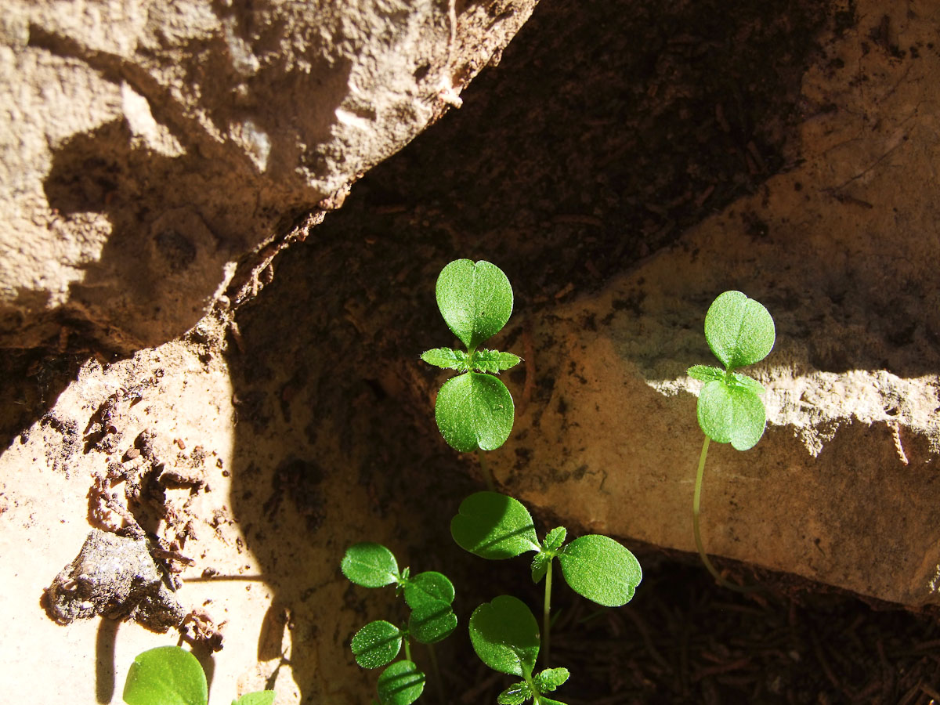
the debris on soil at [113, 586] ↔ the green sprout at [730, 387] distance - 3.3in
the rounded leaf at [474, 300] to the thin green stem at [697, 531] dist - 1.8in
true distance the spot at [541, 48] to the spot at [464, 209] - 1.0in
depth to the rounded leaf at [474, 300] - 5.9in
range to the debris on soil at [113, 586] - 5.7in
